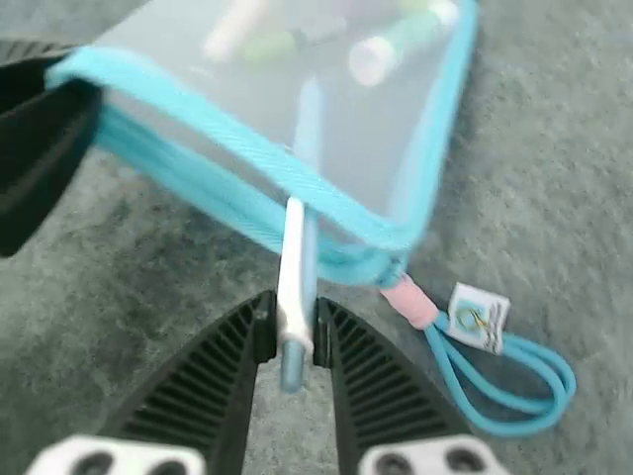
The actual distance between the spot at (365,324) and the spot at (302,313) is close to 21 mm.
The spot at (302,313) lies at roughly 130 mm from the camera.
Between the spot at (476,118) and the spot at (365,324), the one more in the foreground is the spot at (365,324).
